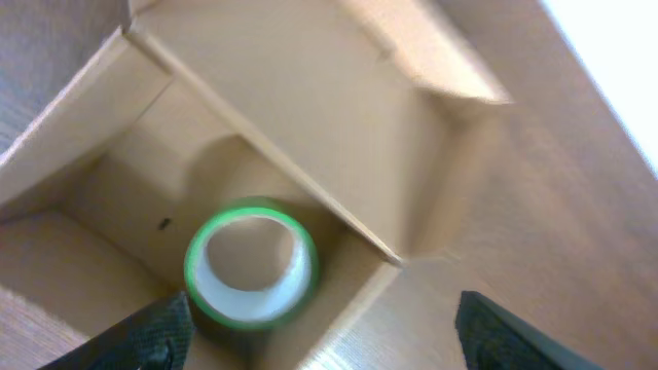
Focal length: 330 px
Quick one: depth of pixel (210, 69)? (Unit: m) Looks like 0.170 meters.
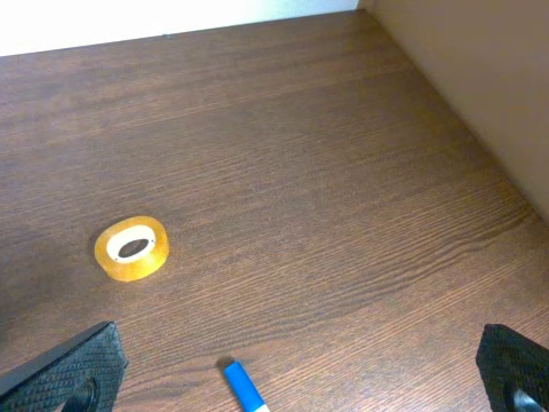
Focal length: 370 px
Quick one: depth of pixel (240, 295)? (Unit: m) Looks like 0.333 meters.
